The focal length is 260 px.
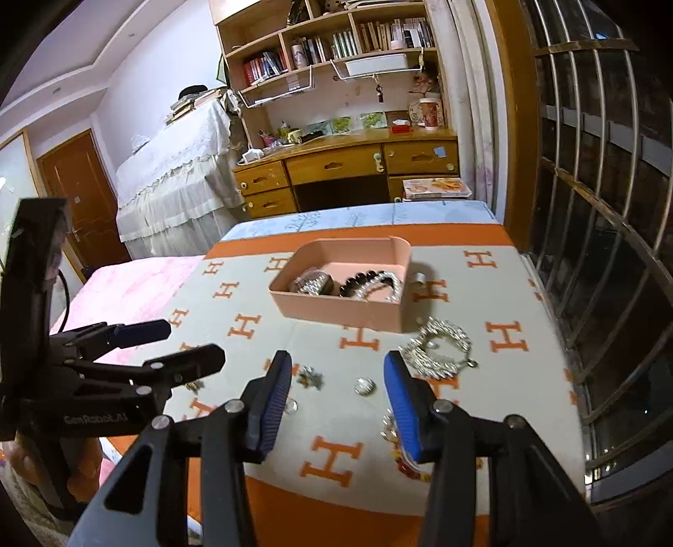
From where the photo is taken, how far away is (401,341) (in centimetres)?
27.8

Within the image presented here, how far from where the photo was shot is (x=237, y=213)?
145.8cm

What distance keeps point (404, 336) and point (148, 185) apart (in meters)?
2.088

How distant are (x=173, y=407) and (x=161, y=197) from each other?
1.698 meters

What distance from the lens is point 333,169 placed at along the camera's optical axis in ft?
3.728

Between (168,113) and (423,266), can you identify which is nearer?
(423,266)

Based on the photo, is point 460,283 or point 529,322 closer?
point 529,322

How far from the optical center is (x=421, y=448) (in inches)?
2.47

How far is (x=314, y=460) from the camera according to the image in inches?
7.72

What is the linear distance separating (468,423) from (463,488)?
26mm

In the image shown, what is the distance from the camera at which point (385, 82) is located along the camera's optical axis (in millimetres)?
1148

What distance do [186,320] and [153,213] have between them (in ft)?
5.429

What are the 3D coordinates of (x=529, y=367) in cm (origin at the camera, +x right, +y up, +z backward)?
(20.1, -8.1, -20.5)

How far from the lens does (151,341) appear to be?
0.580ft

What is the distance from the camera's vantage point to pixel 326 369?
273mm

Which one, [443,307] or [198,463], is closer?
[198,463]

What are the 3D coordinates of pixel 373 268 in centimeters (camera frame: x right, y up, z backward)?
(5.5, 3.3, -38.8)
